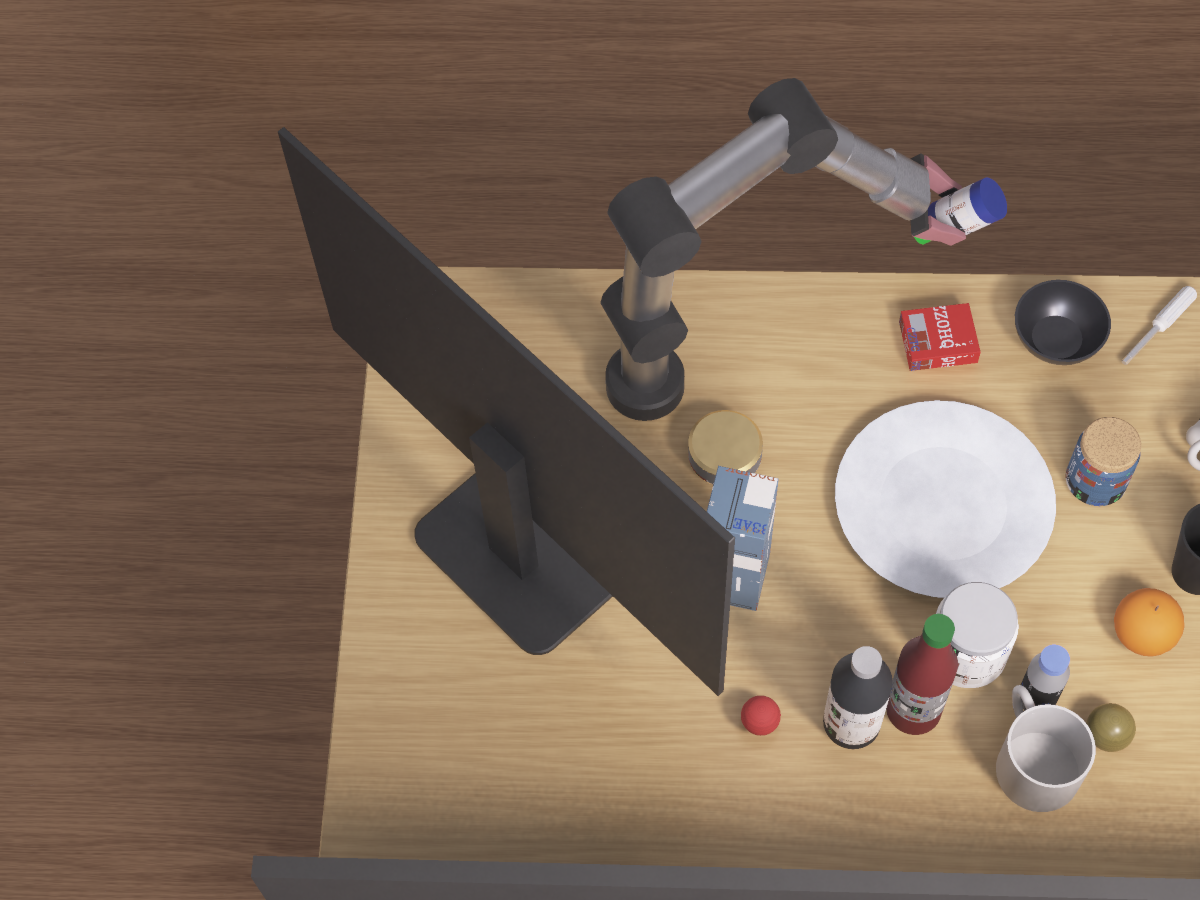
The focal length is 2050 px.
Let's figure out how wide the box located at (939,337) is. 8cm
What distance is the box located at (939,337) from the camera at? 240cm
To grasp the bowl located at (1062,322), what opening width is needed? 11cm
